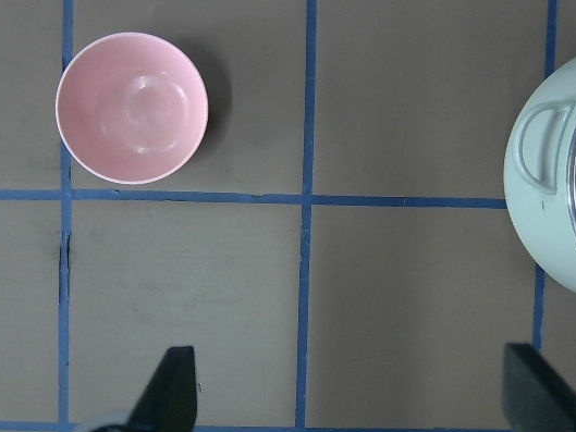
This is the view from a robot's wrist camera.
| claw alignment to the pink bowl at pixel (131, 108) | left: 7.3 inches; up: 3.5 inches |
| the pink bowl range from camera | 19.5 inches |
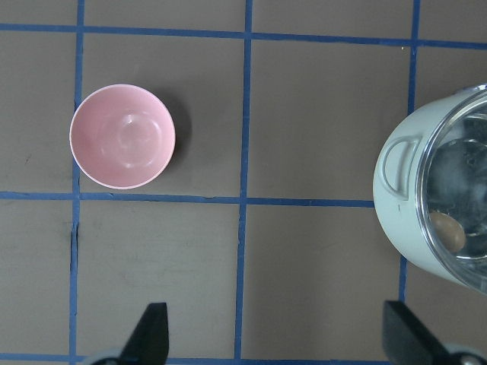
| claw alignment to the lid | right: 10.7 inches; up: 1.3 inches |
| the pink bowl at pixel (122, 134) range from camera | 19.7 inches |
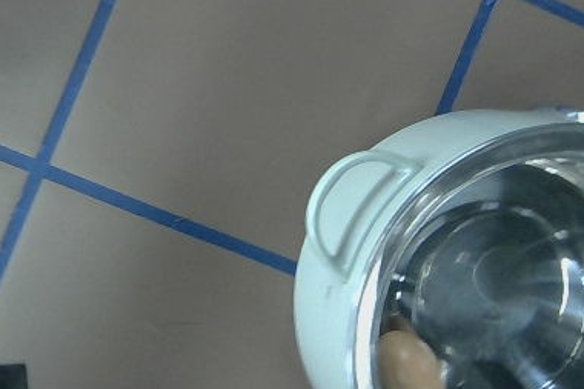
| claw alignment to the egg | right: 4.8 inches; down: 4.8 inches |
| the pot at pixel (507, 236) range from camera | 18.1 inches |
